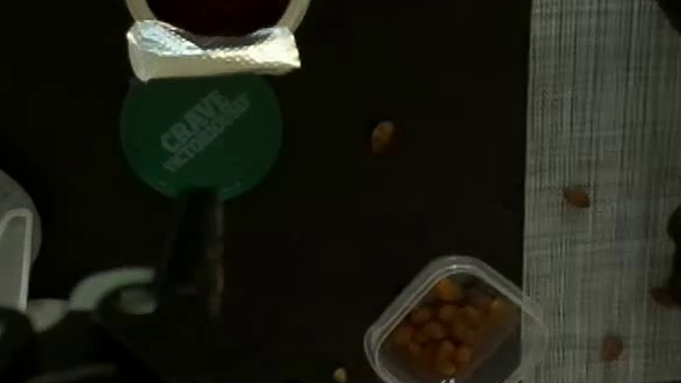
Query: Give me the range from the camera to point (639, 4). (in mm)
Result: About 466 mm.
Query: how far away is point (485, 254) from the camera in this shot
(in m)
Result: About 0.516 m.
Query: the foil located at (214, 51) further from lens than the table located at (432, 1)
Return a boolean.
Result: False
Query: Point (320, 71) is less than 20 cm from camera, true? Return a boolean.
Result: False
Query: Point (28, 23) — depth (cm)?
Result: About 43.0 cm.
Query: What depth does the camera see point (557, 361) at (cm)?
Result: About 55.1 cm.
